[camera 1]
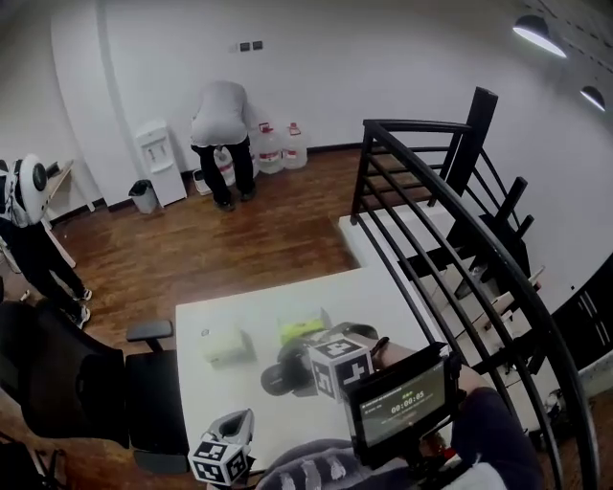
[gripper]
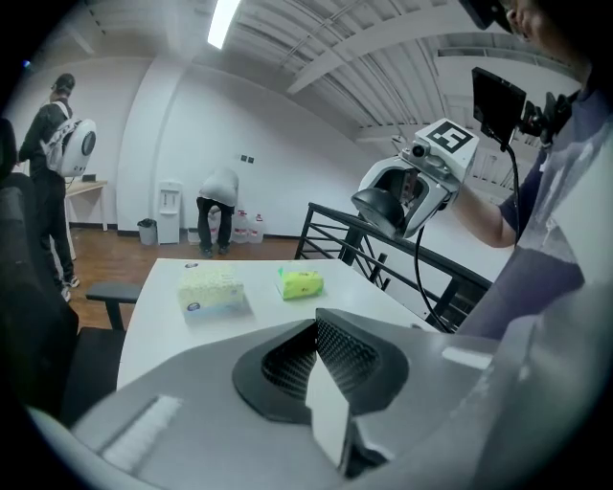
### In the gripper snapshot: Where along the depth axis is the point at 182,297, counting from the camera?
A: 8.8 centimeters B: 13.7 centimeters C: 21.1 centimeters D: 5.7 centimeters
C: 21.1 centimeters

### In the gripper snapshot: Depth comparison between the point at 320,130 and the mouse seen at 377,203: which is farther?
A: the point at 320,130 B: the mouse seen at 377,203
A: the point at 320,130

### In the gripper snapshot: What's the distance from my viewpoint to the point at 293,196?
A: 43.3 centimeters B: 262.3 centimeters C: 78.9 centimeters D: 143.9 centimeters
B: 262.3 centimeters

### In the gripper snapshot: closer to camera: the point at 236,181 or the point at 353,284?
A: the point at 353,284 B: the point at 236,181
A: the point at 353,284

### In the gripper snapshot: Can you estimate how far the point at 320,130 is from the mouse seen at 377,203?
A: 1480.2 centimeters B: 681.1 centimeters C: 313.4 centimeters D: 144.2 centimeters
C: 313.4 centimeters

